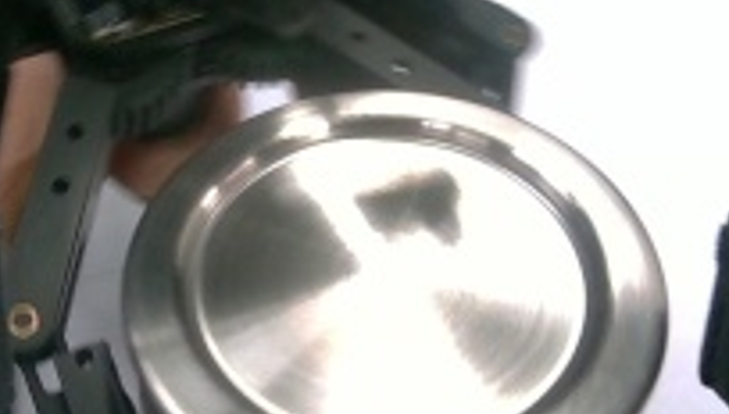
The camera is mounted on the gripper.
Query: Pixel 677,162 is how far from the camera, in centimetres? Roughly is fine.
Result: Approximately 36 cm
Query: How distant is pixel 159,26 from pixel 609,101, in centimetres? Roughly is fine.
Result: Approximately 29 cm
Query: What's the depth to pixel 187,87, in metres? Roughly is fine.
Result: Approximately 0.15 m
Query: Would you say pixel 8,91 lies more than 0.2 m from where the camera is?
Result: No
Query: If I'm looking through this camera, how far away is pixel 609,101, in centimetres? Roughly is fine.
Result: Approximately 38 cm
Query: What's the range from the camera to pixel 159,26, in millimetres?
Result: Approximately 135 mm
